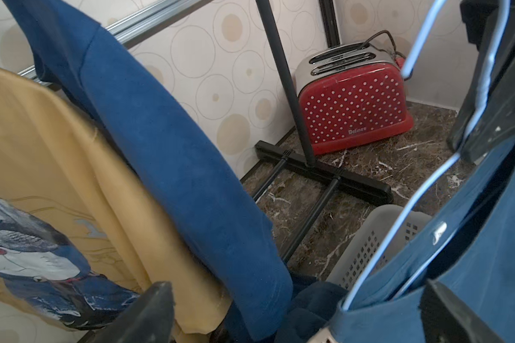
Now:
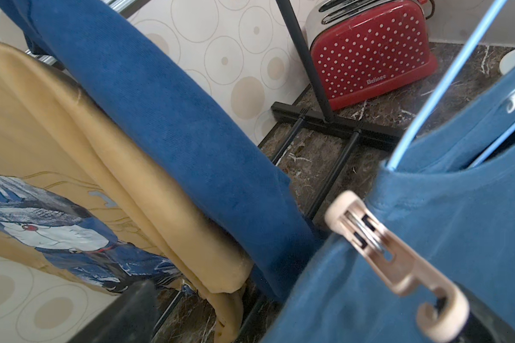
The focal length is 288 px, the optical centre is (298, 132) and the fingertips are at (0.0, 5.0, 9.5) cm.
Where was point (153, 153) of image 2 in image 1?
[161, 194]
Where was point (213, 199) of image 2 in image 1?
[208, 240]
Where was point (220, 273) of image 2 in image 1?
[197, 312]
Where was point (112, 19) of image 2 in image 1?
[146, 78]
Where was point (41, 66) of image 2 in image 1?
[66, 104]
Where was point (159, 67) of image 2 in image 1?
[177, 119]
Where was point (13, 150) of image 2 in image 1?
[10, 174]
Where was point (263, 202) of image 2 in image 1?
[249, 244]
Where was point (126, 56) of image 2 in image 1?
[152, 109]
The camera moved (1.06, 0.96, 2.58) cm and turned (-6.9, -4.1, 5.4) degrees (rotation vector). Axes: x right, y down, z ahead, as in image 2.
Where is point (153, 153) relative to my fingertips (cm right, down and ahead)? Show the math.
In image 1: (161, 194)
Lens distortion: small
Without the rotation = (161, 194) rotated by (6.9, 4.1, -5.4) degrees = (192, 168)
Disparity in x = 192 − 153 = 39 px
Pixels from centre = 192 − 298 = -106 px
Depth = (focal length × move right − pixels from centre × move ahead) / disparity = (288 × 1.06 − (-106) × 2.58) / 39 = (305.28 − (-273.48)) / 39 = 578.76 / 39 = 14.8 cm
Right of the camera = (x − centre x) × depth / focal length = (153 − 298) × 14.8 / 288 = -7.5 cm
Down from the camera = (y − centre y) × depth / focal length = (153 − 132) × 14.8 / 288 = 1.1 cm
Offset = (right, down, depth) − fingertips = (-7.5, 1.1, 14.8) − (0.0, 5.0, 9.5) = (-7.5, -3.9, 5.3) cm
Is that point where the fingertips would close? no
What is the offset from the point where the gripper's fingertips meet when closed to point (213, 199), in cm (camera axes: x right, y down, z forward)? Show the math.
In image 1: (208, 240)
Lens distortion: small
Without the rotation = (208, 240) rotated by (6.9, 4.1, -5.4) degrees = (241, 207)
Disparity in x = 241 − 213 = 28 px
Pixels from centre = 241 − 298 = -57 px
Depth = (focal length × move right − pixels from centre × move ahead) / disparity = (288 × 1.06 − (-57) × 2.58) / 28 = (305.28 − (-147.06)) / 28 = 452.34 / 28 = 16.2 cm
Right of the camera ≈ -4.8 cm
Down from the camera ≈ 3.5 cm
Offset = (right, down, depth) − fingertips = (-4.8, 3.5, 16.2) − (0.0, 5.0, 9.5) = (-4.8, -1.5, 6.7) cm
Is that point where the fingertips would close? no
